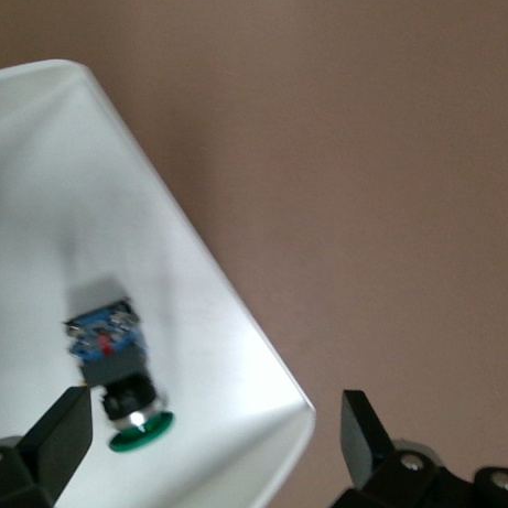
**Question:** Compute the depth of the button seen at [120, 375] in camera coordinates. Report lengths in cm. No need to be exact.
**Answer:** 25 centimetres

**Question:** sideways move needed to align with the button seen at [120, 375] in cm? No need to be exact.
**Answer:** Left 6 centimetres

